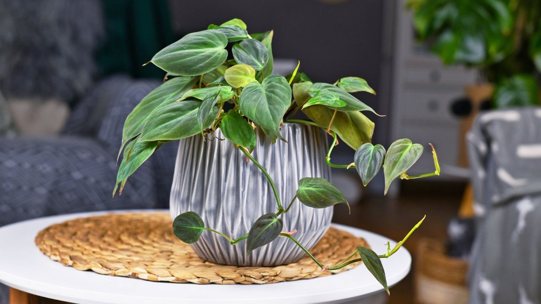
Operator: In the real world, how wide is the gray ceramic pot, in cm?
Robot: 16.2
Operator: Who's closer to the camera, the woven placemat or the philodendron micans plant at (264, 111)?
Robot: philodendron micans plant
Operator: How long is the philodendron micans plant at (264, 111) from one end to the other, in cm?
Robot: 29.9
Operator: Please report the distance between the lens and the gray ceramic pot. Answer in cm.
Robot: 80.1
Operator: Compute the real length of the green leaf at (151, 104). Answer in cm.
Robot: 10.6
